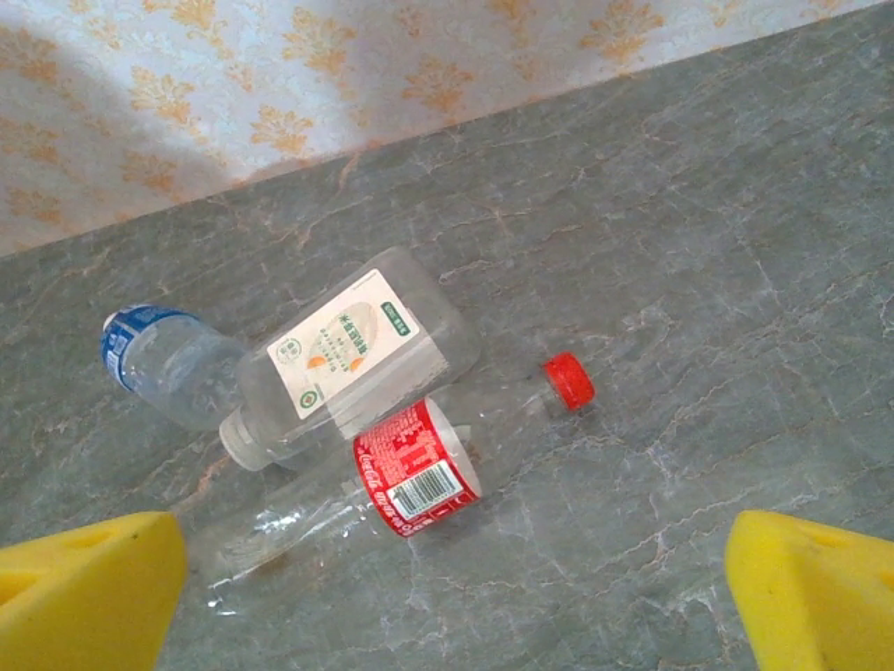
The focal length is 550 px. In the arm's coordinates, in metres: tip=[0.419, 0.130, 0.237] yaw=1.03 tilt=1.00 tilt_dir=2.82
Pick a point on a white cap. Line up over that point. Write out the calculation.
White cap: at (246, 453)
Spot straight below the gripper: (593, 600)
Gap right in the picture ≈ -0.193 m
Gap up in the picture ≈ 0.082 m
Picture right, in the arm's axes = (cos(yaw), sin(yaw)) = (cos(1.03), sin(1.03)) = (0.515, 0.857)
Picture up, in the arm's axes = (-sin(yaw), cos(yaw)) = (-0.857, 0.515)
Move = gap right × picture right + gap up × picture up = -0.193 × (0.515, 0.857) + 0.082 × (-0.857, 0.515) = (-0.170, -0.123) m
New position = tip + move = (0.419, 0.130) + (-0.170, -0.123) = (0.249, 0.007) m
Length of the move = √((-0.170)² + (-0.123)²) = 0.210 m
Lined up to begin with (within 0.02 m)? 0.210 ≥ 0.02, so no
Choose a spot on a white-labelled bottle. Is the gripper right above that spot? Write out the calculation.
White-labelled bottle: at (383, 338)
Spot straight below the gripper: (593, 600)
Gap right in the picture ≈ -0.099 m
Gap up in the picture ≈ 0.138 m
Picture right, in the arm's axes = (cos(yaw), sin(yaw)) = (cos(1.03), sin(1.03)) = (0.515, 0.857)
Picture up, in the arm's axes = (-sin(yaw), cos(yaw)) = (-0.857, 0.515)
Move = gap right × picture right + gap up × picture up = -0.099 × (0.515, 0.857) + 0.138 × (-0.857, 0.515) = (-0.169, -0.014) m
New position = tip + move = (0.419, 0.130) + (-0.169, -0.014) = (0.250, 0.116) m
Length of the move = √((-0.169)² + (-0.014)²) = 0.170 m
Lined up (within 0.02 m)? 0.170 ≥ 0.02, so no
